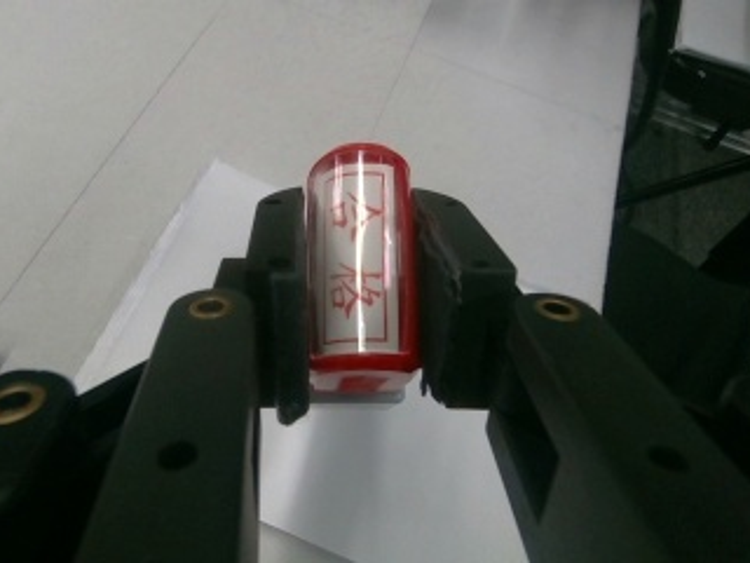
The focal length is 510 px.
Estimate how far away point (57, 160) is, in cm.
19.7
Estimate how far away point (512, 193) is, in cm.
21.6
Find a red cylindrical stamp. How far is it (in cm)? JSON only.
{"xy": [357, 193], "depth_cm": 10.4}
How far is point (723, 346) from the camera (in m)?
0.324
